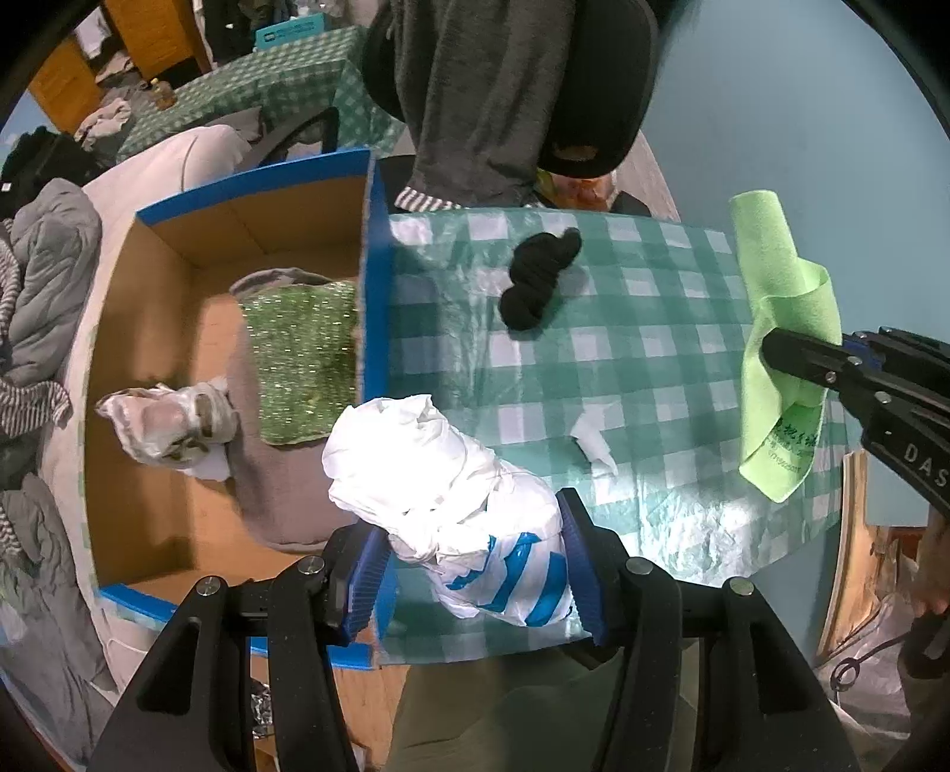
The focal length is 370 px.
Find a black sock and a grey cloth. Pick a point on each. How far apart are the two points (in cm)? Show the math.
Black sock: pixel (537, 278), depth ≈ 26.6 cm
Grey cloth: pixel (285, 493), depth ≈ 23.0 cm
Gap in the image plane ≈ 24.3 cm
Depth gap = 26.6 - 23.0 = 3.6 cm
Distance = √(gap in the image plane² + depth gap²) = √(24.3² + 3.6²) = 24.6 cm
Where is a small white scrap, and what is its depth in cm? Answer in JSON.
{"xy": [594, 443], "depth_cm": 26.8}
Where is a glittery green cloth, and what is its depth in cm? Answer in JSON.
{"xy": [299, 362], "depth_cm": 22.1}
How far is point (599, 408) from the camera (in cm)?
28.8
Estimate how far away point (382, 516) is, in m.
0.09
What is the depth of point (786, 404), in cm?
12.5
